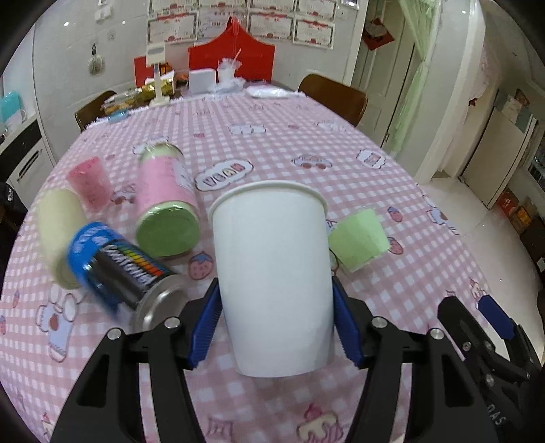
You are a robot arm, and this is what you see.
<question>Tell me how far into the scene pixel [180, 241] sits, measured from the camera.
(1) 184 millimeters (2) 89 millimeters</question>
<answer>1</answer>
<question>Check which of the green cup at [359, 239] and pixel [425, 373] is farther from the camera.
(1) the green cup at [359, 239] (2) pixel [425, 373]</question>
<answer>1</answer>
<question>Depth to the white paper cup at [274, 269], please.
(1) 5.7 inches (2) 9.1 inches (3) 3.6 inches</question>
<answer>3</answer>
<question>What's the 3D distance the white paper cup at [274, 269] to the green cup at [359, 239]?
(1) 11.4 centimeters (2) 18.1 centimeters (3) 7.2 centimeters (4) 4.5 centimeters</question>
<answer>1</answer>
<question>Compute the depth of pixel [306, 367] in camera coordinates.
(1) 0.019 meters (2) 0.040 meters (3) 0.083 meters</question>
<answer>3</answer>
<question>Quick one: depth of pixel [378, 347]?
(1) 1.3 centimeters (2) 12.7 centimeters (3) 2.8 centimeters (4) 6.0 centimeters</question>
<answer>4</answer>
